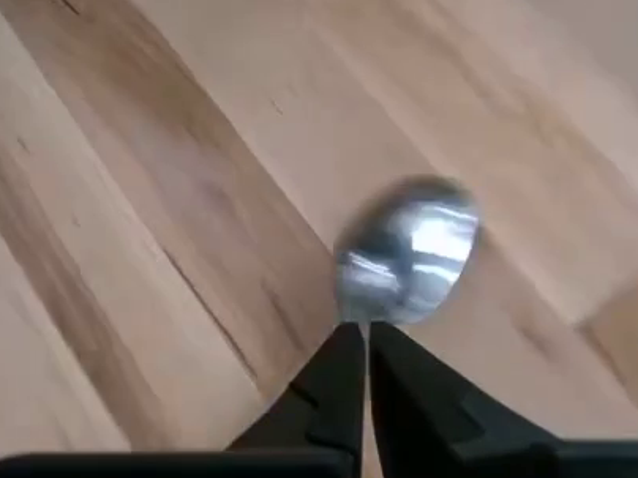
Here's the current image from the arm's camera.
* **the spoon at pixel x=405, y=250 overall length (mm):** 57
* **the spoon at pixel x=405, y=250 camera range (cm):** 16
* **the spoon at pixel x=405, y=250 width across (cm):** 4
